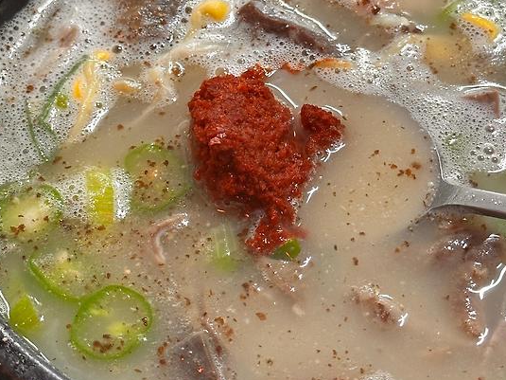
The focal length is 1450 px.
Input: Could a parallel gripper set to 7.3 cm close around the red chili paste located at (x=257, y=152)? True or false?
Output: true
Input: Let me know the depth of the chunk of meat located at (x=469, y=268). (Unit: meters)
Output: 0.312 m
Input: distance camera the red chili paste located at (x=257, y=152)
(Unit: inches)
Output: 12.5 in
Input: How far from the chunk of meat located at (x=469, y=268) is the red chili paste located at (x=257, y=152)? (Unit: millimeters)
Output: 52 mm
